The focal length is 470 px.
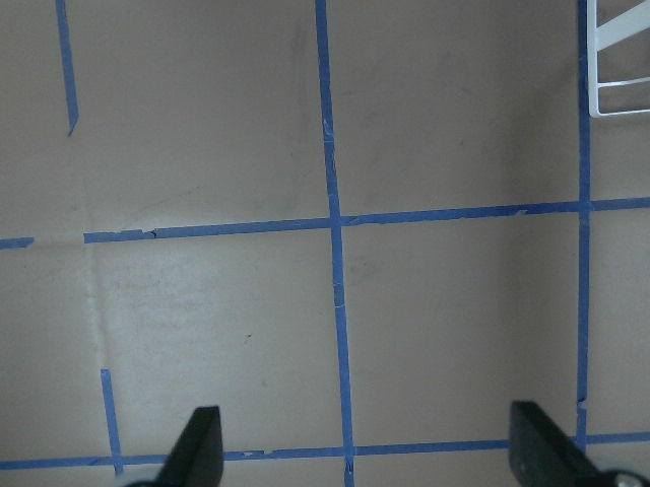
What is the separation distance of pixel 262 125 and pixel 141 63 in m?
0.128

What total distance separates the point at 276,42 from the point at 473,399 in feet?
1.312

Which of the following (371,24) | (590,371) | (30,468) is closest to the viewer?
(371,24)

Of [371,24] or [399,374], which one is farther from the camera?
[399,374]

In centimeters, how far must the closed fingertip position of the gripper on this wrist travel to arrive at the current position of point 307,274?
31.1

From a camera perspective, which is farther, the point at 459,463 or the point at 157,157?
the point at 459,463

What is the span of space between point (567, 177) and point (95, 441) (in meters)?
0.549

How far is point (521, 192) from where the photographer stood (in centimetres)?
45.1

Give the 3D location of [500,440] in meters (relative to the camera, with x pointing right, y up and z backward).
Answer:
(0.178, -0.203, -0.486)

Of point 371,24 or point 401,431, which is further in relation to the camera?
point 401,431

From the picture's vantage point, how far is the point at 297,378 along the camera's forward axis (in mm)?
484

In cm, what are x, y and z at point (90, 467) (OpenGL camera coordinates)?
(-25.3, -24.0, -50.4)

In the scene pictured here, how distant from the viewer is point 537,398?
1.570 ft

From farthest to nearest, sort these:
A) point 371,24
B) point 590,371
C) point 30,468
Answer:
point 30,468 > point 590,371 > point 371,24

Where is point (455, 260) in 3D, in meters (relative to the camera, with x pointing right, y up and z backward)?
(0.125, -0.016, -0.462)

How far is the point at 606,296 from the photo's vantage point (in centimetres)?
46.2

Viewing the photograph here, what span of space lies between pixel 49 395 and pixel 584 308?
0.554 metres

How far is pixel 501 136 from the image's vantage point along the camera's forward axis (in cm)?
44.4

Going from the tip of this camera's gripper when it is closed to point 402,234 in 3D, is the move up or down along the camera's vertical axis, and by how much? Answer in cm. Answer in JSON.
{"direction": "up", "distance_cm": 6.6}

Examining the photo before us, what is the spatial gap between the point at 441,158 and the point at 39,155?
390mm

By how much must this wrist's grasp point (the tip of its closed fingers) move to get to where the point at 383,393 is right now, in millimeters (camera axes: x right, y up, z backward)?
(46, -95, -323)

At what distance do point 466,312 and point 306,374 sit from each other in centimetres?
17.3

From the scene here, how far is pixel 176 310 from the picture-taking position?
0.478 m

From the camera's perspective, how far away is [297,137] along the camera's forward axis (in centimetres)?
45.0

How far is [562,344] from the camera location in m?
0.470

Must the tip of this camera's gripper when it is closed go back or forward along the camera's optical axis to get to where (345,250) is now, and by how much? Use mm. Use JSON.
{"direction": "forward", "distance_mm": 304}

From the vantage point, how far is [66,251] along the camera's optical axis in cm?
47.3
